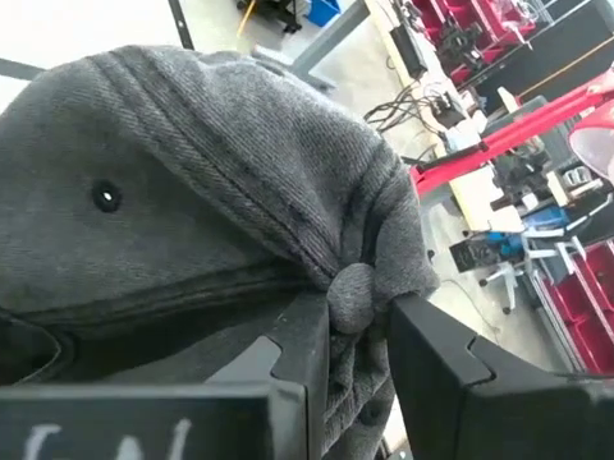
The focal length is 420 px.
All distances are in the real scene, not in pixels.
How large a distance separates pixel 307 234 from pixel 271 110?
1.31 inches

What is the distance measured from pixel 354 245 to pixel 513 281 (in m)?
4.231

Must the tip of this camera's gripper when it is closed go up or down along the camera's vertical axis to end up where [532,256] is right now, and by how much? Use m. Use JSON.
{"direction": "down", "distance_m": 0.213}

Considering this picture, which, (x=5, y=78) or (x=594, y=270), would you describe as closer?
(x=5, y=78)

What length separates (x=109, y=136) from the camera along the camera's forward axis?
109 mm

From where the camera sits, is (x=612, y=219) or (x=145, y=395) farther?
(x=612, y=219)

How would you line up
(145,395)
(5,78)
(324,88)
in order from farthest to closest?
1. (324,88)
2. (5,78)
3. (145,395)

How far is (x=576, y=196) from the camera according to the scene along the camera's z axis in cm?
386.2

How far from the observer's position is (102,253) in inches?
4.80

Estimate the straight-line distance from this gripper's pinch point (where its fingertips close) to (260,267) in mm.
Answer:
30

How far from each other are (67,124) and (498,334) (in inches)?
148.70

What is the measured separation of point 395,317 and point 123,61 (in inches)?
3.62

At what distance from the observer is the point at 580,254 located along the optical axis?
3669mm

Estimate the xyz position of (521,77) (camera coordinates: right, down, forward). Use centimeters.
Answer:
(229.7, -163.9, 434.1)

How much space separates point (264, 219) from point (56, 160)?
6.1cm

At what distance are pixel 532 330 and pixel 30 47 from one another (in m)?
4.325

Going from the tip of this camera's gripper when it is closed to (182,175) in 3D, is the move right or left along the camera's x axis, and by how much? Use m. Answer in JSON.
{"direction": "left", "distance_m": 0.045}

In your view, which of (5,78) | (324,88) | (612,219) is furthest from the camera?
(612,219)

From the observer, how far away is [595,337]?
367.7cm

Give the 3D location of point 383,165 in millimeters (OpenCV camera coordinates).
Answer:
(20, -17, 109)

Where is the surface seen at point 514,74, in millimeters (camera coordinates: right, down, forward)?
(2248, -1681, 4382)

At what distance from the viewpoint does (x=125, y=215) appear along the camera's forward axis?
12.1cm

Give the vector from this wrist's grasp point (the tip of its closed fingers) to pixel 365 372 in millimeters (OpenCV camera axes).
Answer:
(2, 18, 2)

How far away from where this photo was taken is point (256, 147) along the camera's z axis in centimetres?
10.4

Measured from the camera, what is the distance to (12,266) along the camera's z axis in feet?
0.404

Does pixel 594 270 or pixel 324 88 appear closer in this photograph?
pixel 324 88

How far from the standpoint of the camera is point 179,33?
2113 millimetres
